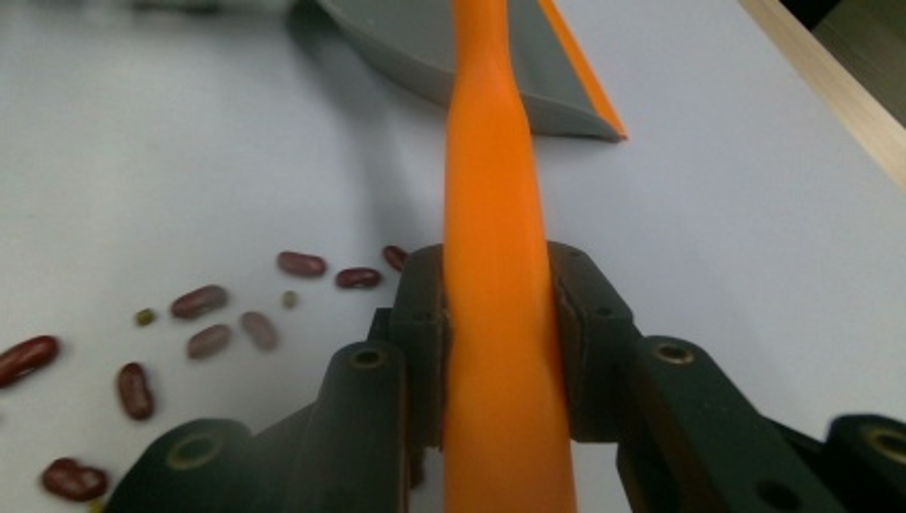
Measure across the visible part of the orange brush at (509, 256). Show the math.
Physical span ≈ 2.0 cm
Edges: (443, 258), (547, 255)
Span in the image = √((547 − 443)² + (258 − 255)²) = 104 px
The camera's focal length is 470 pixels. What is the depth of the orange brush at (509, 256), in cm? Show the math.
Depth = focal length × physical span / span in the image = 470 × 2.0 / 104 = 9.0 cm
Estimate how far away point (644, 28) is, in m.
0.292
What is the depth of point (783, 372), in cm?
16.9
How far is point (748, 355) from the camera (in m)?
0.170
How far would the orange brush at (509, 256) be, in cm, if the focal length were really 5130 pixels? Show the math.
Depth = focal length × physical span / span in the image = 5130 × 2.0 / 104 = 98.7 cm
